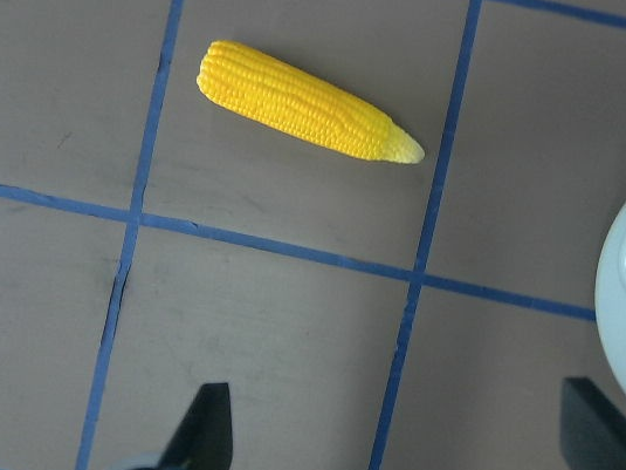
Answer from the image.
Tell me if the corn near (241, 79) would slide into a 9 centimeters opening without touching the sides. Yep.
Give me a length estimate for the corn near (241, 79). The span of the corn near (241, 79) along its longest direction is 183 millimeters.
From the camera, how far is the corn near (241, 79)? In this image, the depth of the corn near (241, 79) is roughly 398 millimeters.
